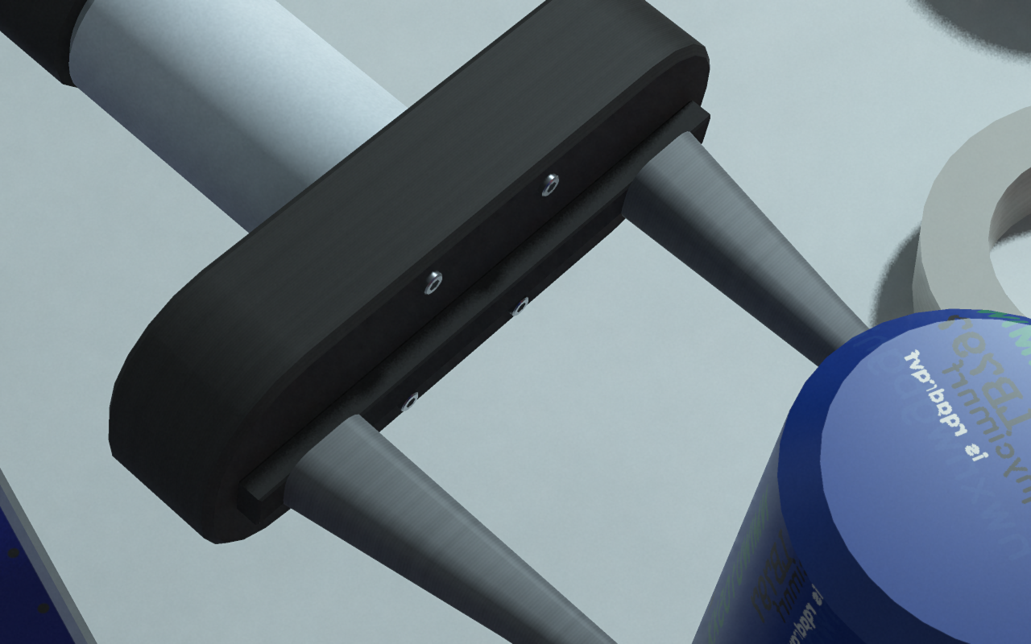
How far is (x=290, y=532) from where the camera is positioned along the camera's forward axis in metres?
0.748

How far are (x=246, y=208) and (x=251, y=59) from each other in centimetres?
3.0

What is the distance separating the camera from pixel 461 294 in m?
0.549

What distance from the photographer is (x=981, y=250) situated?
770mm

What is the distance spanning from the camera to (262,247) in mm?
519

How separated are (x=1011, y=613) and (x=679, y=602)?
282 millimetres

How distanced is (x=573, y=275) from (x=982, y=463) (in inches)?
13.24

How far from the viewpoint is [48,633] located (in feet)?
5.399

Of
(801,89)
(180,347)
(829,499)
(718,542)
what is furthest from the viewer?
(801,89)

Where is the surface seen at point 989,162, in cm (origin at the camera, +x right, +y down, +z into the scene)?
(13.5, -4.5, 78.9)

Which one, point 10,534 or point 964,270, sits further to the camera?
point 10,534

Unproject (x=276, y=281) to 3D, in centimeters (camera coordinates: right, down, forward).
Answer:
(-4.4, -0.8, 51.5)

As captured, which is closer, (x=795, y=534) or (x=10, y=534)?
(x=795, y=534)

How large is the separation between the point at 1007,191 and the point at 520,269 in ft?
0.888

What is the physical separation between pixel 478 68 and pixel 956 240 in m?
0.259

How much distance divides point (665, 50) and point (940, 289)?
224mm

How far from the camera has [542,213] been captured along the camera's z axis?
1.825 feet

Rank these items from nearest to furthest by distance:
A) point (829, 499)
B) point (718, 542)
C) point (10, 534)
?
point (829, 499)
point (718, 542)
point (10, 534)

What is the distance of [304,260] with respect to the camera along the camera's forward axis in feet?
1.702

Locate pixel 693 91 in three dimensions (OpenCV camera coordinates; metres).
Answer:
(0.037, -0.048, 0.582)

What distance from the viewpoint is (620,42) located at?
55.8 centimetres

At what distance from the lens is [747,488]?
753 millimetres

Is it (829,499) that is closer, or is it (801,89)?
(829,499)
